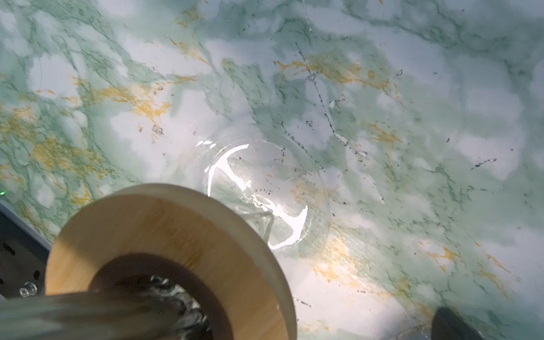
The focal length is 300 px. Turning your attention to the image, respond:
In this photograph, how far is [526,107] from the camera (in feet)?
0.536

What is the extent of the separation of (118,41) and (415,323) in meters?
0.296

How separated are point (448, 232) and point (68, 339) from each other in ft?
0.673

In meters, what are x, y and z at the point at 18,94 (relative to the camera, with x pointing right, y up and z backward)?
(-0.214, 0.061, -0.262)

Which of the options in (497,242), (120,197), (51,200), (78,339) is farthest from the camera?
(51,200)

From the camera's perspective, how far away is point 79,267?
0.381ft

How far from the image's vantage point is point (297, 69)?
0.635 feet

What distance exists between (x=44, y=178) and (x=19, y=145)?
1.35 inches

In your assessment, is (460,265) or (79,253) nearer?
(79,253)

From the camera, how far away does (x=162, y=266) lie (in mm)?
106

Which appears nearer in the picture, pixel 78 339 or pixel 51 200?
pixel 78 339

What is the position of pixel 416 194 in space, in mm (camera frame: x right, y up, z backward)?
(98, -15, -193)

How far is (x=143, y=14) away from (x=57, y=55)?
0.086 m

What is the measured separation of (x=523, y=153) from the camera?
17.0 centimetres

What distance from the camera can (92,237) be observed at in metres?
0.111

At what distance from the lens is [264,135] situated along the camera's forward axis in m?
0.211

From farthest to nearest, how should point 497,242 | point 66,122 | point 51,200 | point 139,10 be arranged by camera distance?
1. point 51,200
2. point 66,122
3. point 139,10
4. point 497,242

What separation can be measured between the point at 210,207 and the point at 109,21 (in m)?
0.196

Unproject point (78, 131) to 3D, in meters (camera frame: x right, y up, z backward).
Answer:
(-0.160, 0.031, -0.255)

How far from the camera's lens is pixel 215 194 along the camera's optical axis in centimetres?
23.5

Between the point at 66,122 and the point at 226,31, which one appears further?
the point at 66,122

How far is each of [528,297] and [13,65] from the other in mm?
424

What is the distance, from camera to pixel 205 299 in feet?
0.340
